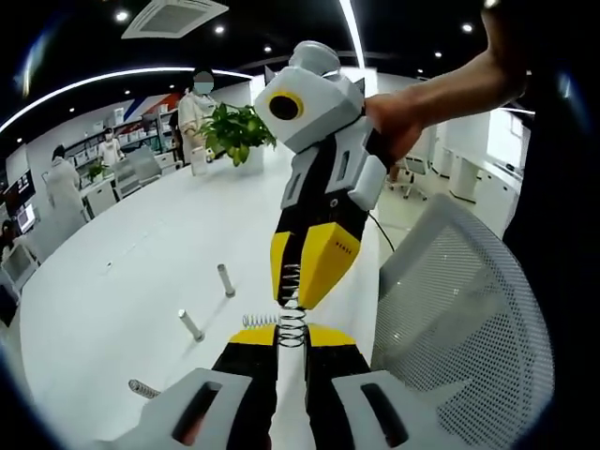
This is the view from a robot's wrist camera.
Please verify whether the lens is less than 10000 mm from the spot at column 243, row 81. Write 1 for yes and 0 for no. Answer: 1
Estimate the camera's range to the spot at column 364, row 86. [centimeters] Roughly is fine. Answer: About 200 cm.
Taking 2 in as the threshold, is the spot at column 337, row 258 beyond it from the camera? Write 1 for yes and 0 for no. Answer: 1
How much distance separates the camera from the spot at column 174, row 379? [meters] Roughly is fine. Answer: About 0.16 m.
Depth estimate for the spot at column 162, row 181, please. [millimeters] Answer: About 942 mm.
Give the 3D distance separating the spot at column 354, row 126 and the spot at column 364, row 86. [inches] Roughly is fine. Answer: About 111 in.
